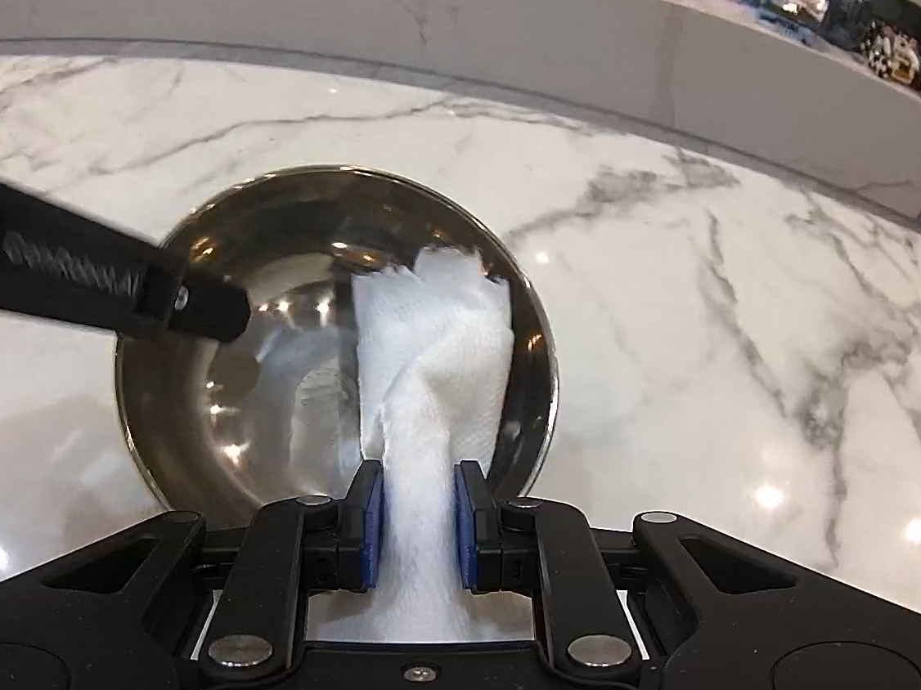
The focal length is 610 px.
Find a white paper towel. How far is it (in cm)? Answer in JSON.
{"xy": [433, 351], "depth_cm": 15.1}
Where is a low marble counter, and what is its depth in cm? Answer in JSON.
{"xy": [426, 8], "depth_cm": 123.6}
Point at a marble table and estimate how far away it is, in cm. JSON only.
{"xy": [753, 351], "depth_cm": 28.6}
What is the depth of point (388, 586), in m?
0.11
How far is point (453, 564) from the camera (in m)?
0.12
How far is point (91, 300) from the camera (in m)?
0.10
